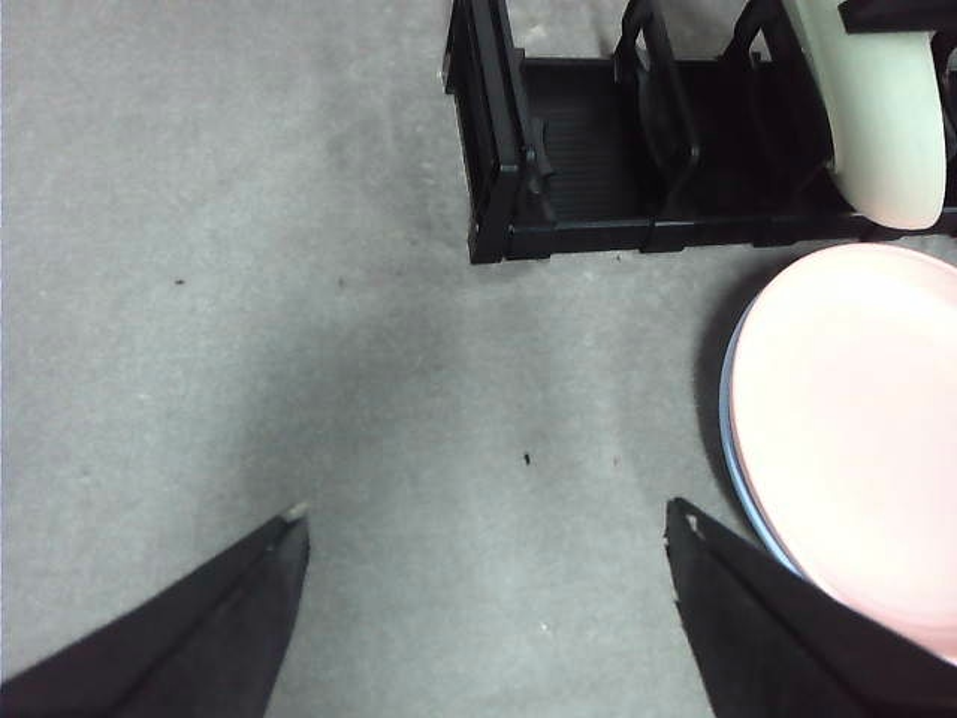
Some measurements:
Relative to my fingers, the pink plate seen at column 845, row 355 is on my right.
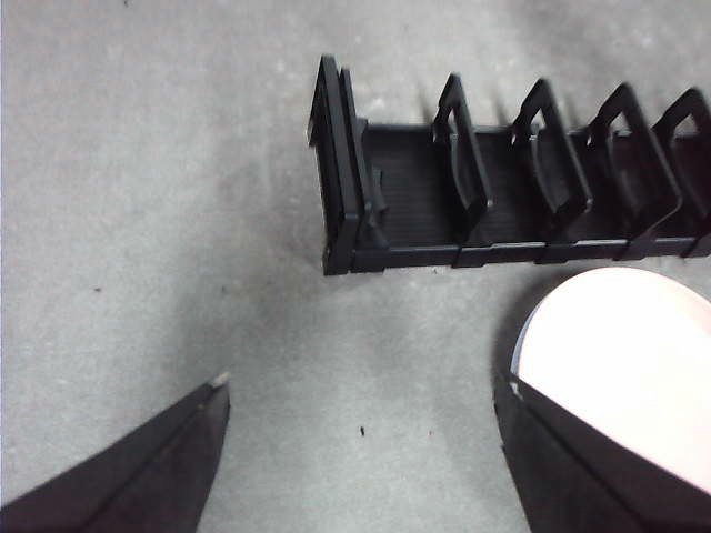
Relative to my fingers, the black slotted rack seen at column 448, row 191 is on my right.
